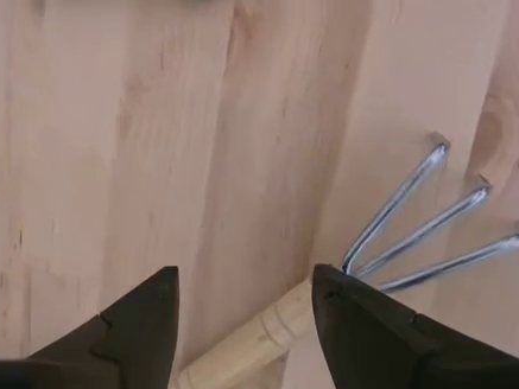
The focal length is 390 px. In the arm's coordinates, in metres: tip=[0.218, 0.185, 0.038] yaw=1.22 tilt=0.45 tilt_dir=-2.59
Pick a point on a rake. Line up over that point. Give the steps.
Rake: pixel (416, 236)
Going straight down, the gripper lands at: (281, 252)
Gap right in the picture: about 0.048 m
Gap up in the picture: about 0.009 m
Picture right, in the arm's axes = (cos(yaw), sin(yaw)) = (cos(1.22), sin(1.22)) = (0.344, 0.939)
Picture up, in the arm's axes = (-sin(yaw), cos(yaw)) = (-0.939, 0.344)
Move = gap right * picture right + gap up * picture up = 0.048 * (0.344, 0.939) + 0.009 * (-0.939, 0.344) = (0.008, 0.048) m
New position = tip + move = (0.218, 0.185) + (0.008, 0.048) = (0.226, 0.233) m
Distance to move = sqrt(0.008^2 + 0.048^2) = 0.049 m
Lined up before moving (within 0.02 m)? 0.049 >= 0.02, so no
